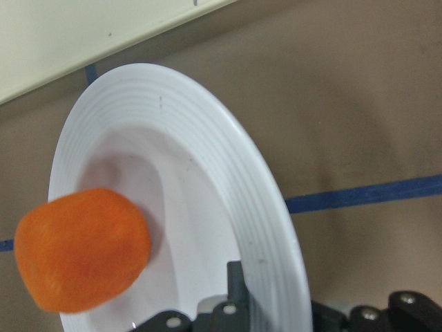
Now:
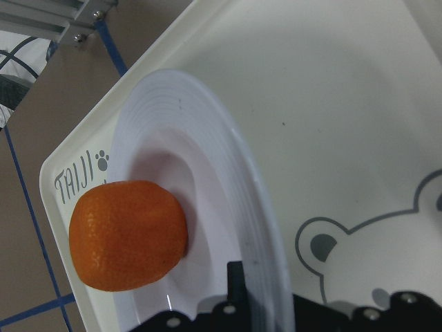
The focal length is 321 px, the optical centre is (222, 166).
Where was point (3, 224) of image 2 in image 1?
out of view
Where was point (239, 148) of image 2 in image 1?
moved
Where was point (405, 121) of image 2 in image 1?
out of view
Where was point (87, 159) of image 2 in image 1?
out of view
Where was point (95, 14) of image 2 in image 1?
out of view
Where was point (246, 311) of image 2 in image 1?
on the gripper
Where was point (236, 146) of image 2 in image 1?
moved
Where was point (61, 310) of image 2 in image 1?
out of view
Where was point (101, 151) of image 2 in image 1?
out of view
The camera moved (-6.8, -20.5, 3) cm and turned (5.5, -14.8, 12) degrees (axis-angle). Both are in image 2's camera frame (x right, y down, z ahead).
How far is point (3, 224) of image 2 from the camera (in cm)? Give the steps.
Match in image 1: out of view, so can't triangulate
Estimated depth ≈ 45.9 cm
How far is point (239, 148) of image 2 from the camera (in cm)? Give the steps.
Match in image 1: it moved, so can't triangulate
Estimated depth ≈ 12.4 cm
